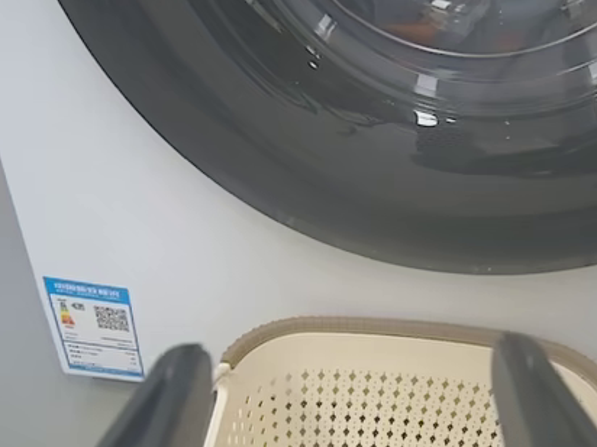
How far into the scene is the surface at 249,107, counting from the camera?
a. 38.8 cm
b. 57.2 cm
a

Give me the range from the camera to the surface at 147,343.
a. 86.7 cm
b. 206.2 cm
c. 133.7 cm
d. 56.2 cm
d

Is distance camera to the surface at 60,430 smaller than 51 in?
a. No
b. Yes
b

